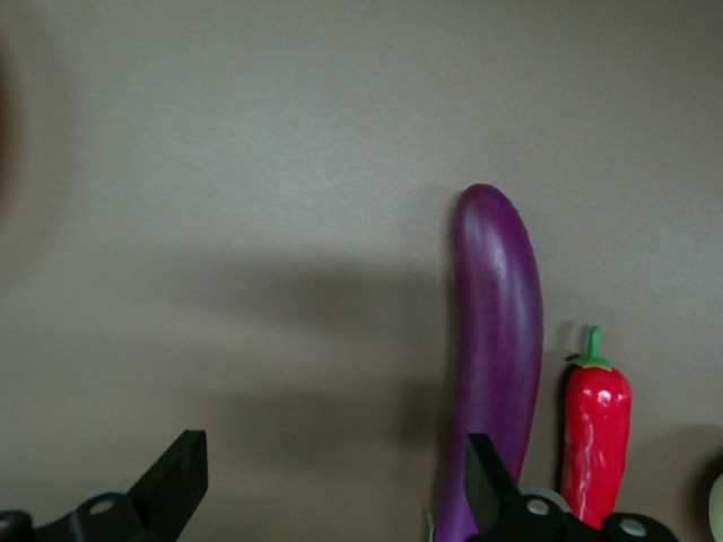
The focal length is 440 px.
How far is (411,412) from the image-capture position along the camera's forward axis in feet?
0.794

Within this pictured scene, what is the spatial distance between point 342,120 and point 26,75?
6.13 inches

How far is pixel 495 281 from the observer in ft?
0.661

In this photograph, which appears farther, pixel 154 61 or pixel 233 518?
pixel 233 518

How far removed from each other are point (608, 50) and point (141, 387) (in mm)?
305

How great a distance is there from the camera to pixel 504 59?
226 millimetres

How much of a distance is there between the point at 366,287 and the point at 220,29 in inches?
5.86

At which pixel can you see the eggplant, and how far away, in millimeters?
(494,339), 205 millimeters

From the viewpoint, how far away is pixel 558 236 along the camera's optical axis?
237mm

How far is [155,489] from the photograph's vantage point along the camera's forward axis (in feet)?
0.375

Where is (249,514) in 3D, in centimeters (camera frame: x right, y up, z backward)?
(-6.5, -13.3, -24.2)

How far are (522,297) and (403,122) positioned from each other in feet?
0.349

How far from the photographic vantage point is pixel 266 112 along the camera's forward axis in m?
0.221

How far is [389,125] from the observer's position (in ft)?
0.741

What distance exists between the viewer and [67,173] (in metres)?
0.218

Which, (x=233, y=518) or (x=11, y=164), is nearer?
(x=11, y=164)

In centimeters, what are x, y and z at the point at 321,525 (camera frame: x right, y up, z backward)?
(-2.5, -14.1, -24.5)
